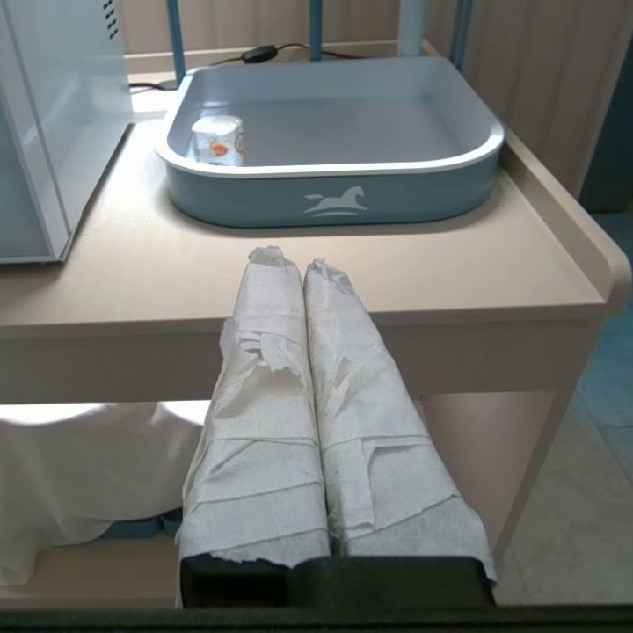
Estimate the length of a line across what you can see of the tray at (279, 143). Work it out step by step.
Real size ~ 33.4 cm
Opposite edges: (156, 148), (503, 136)
Size in pixels = sqrt((503 - 156)**2 + (148 - 136)**2) = 347 px
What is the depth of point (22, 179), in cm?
44.5
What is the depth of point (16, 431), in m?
0.720
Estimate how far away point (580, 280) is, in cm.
45.6
